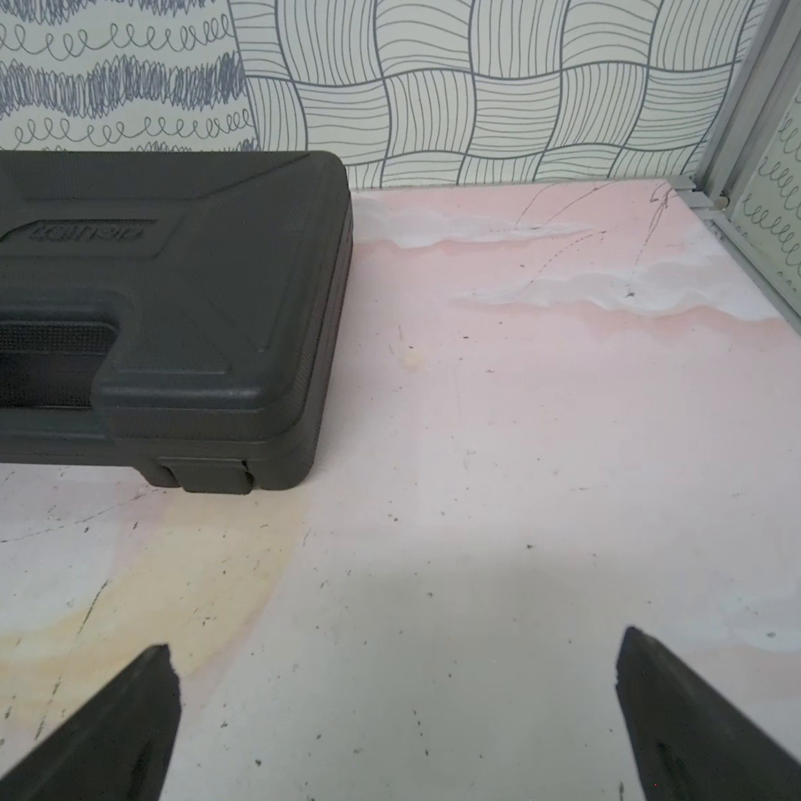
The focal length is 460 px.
- How much should the claw move across and up or down to aim at the black case at (x=48, y=307) in centimetres? Count right and down as positive.
= [-14, -4]
- camera to the black case at (x=48, y=307) distance pls
In centimetres, please.
= 19
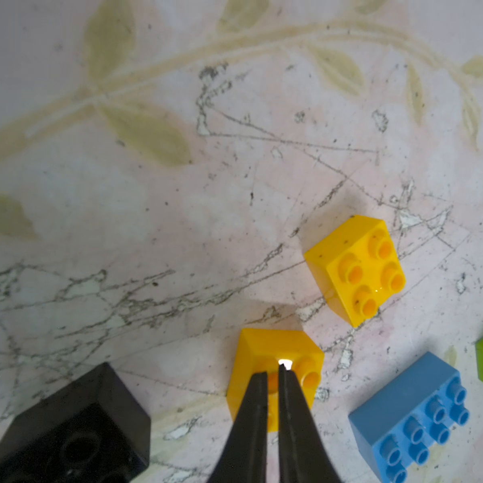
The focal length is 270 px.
- camera to the yellow brick at (x=269, y=347) distance pls
In centimetres, please.
= 10
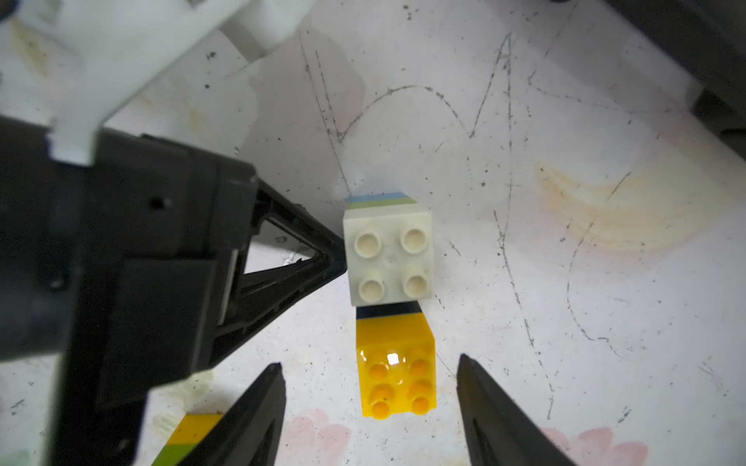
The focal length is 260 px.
- camera to the white brick at (x=389, y=258) distance pls
In centimetres, please.
= 10
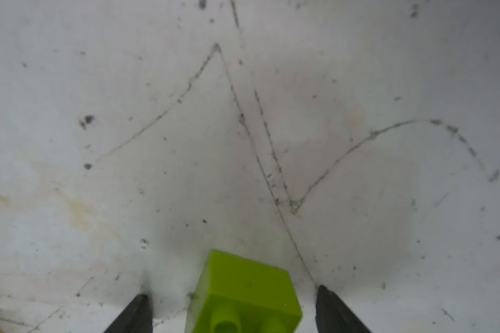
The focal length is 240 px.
- camera to the green brick at (x=241, y=316) distance pls
In centimetres, please.
= 8
